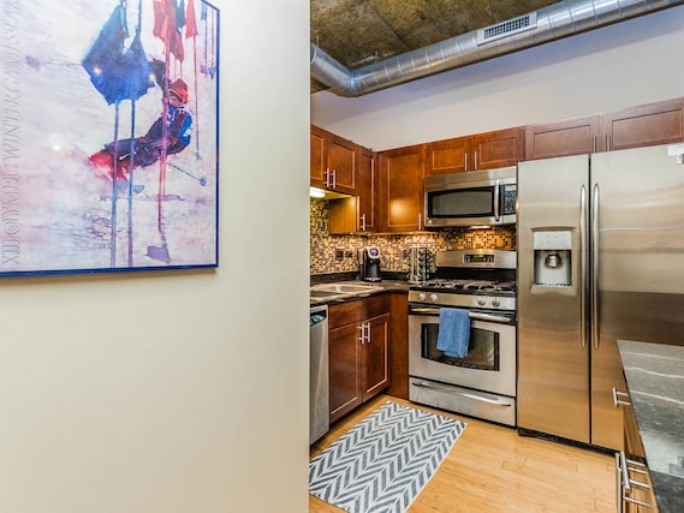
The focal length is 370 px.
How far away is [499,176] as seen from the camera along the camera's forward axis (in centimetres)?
276

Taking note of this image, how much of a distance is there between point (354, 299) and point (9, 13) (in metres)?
2.23

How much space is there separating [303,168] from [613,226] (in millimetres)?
1913

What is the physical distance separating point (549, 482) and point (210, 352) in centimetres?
195

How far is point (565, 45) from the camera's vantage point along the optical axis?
295 centimetres

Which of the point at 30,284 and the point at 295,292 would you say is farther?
the point at 295,292

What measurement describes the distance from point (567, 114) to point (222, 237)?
3.05 m

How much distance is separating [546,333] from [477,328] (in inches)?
17.8

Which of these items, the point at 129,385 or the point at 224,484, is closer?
the point at 129,385

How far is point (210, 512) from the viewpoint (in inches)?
48.5

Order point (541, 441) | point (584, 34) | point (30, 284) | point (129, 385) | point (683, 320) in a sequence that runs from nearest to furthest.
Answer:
point (30, 284)
point (129, 385)
point (683, 320)
point (541, 441)
point (584, 34)

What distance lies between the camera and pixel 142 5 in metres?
1.02

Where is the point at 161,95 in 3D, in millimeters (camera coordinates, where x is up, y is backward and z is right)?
(459, -1065, -512)

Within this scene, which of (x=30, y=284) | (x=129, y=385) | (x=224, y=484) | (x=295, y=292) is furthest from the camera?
(x=295, y=292)

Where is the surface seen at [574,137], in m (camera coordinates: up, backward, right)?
(0.85, -2.56, 1.66)

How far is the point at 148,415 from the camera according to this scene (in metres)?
1.08

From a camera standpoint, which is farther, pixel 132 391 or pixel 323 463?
pixel 323 463

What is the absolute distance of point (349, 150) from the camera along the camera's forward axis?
125 inches

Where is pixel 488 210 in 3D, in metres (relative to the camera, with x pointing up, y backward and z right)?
(0.36, -2.83, 1.15)

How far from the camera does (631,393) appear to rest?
0.88 meters

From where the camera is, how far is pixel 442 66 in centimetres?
303

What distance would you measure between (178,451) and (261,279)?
0.61 m

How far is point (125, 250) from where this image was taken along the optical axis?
1.00 meters
